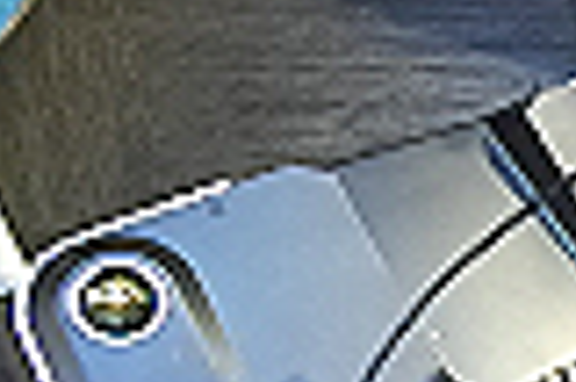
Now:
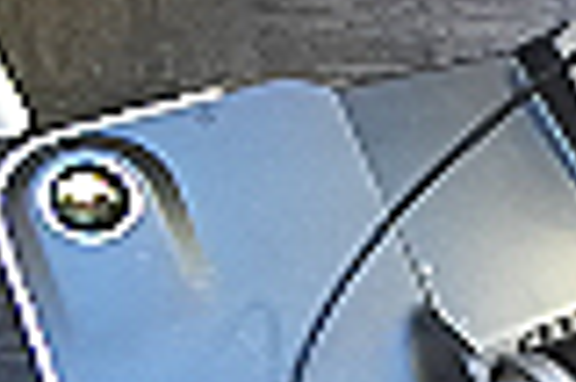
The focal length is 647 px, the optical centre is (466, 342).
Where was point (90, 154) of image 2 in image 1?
[114, 257]
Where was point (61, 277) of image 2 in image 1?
[96, 379]
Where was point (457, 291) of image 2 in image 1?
[464, 354]
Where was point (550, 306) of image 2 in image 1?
[548, 359]
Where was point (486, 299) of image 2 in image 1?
[490, 358]
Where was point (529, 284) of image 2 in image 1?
[526, 340]
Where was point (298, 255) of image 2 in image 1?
[320, 336]
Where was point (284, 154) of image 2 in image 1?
[295, 240]
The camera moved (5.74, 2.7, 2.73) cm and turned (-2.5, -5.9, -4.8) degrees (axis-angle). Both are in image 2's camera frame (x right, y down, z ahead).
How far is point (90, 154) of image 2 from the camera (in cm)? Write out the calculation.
Same point in image 1: (114, 257)
Lens distortion: small
Without the rotation = (114, 257) rotated by (2.5, 5.9, 4.8) degrees = (203, 208)
Parallax in x = 203 - 90 = 113 px
Pixels from centre = 203 - 466 = -263 px
Depth = (focal length * move right - pixels from centre * move ahead) / parallax = (647 * 5.74 - (-263) * 2.73) / 113 = (3713.78 - (-717.99)) / 113 = 4431.77 / 113 = 39.2 cm
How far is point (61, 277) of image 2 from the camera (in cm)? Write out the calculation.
Same point in image 1: (96, 379)
Lens distortion: small
Without the rotation = (96, 379) rotated by (2.5, 5.9, 4.8) degrees = (179, 323)
Parallax in x = 179 - 61 = 118 px
Pixels from centre = 179 - 466 = -287 px
Depth = (focal length * move right - pixels from centre * move ahead) / parallax = (647 * 5.74 - (-287) * 2.73) / 118 = (3713.78 - (-783.51)) / 118 = 4497.29 / 118 = 38.1 cm
